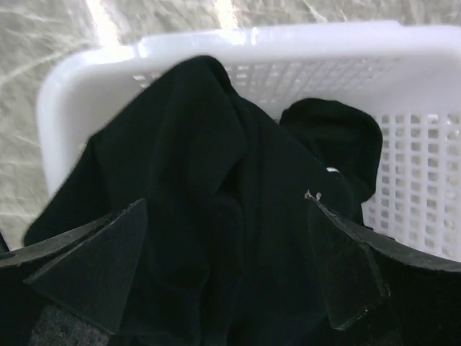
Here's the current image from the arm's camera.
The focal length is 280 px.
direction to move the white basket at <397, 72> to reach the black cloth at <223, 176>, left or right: left
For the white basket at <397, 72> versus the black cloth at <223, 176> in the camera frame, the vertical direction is up.
